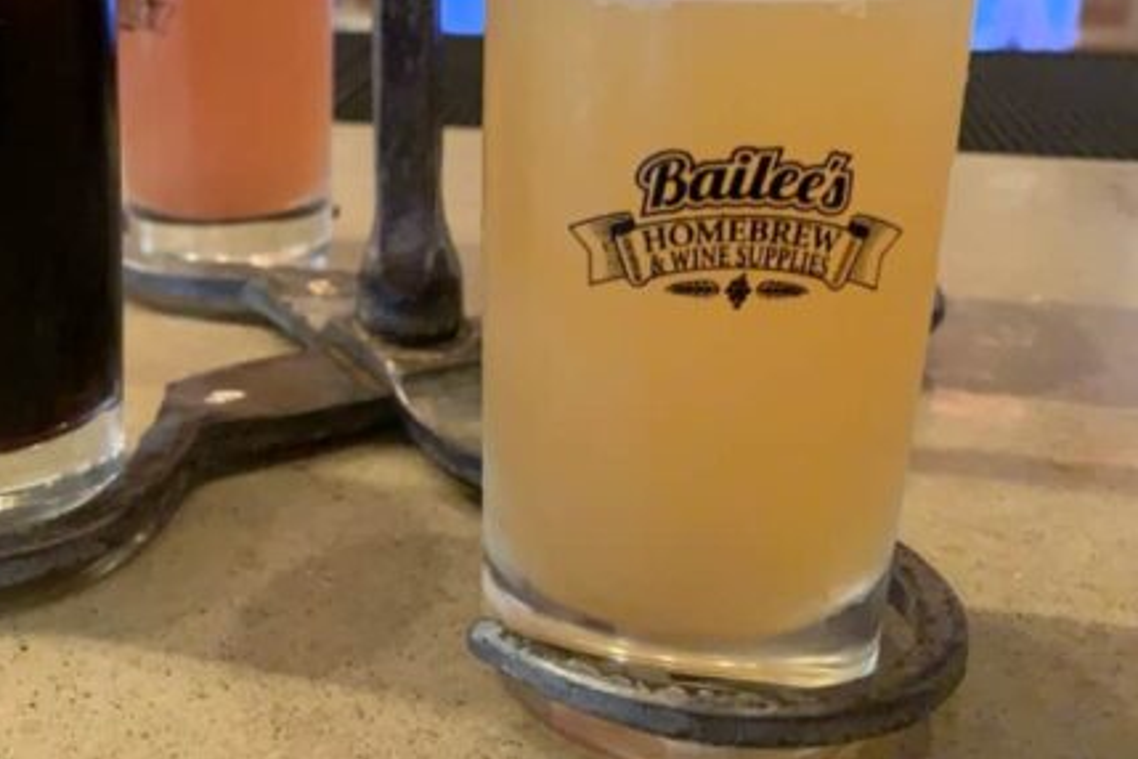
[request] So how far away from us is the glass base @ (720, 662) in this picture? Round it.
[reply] 0.31 metres
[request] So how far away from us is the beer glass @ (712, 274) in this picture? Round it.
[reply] 0.30 metres
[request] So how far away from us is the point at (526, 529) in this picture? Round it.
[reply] 0.33 metres
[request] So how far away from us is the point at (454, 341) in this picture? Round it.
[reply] 0.42 metres
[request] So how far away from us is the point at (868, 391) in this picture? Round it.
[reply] 0.31 metres
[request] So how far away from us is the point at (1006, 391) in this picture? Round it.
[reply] 0.43 metres
